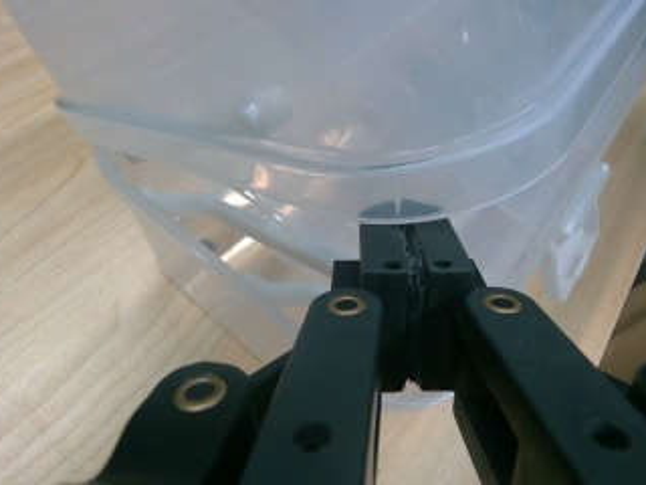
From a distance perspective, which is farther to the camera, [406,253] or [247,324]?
[247,324]

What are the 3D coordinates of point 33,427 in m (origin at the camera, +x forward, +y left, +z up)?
(0.231, 0.143, -0.092)

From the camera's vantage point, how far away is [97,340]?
25.5cm

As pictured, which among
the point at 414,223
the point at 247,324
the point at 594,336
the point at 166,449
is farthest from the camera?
the point at 594,336

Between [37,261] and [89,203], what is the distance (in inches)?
1.83

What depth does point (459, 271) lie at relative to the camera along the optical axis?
0.08 metres

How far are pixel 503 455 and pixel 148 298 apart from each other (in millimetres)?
241

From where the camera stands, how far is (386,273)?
0.09 metres

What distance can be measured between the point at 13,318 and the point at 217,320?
10.8 cm

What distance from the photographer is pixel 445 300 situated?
0.273 ft

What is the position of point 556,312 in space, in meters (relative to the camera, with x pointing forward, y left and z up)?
(0.295, -0.165, -0.049)

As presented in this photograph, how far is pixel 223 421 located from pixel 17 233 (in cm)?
28.2

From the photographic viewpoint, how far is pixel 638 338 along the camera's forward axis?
0.31 metres

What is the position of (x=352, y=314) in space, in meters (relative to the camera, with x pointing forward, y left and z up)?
(0.076, -0.005, -0.012)

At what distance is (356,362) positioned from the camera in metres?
0.06

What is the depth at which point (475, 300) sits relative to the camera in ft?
0.25

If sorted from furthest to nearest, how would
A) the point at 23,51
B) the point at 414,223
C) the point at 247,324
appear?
the point at 23,51
the point at 247,324
the point at 414,223

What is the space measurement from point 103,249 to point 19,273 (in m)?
0.04

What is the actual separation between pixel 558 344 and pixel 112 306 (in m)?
0.26

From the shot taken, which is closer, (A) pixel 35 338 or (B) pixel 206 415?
(B) pixel 206 415

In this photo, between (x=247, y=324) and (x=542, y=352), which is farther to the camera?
(x=247, y=324)

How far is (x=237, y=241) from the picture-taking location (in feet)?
0.96

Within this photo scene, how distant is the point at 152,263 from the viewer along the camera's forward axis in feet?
0.92
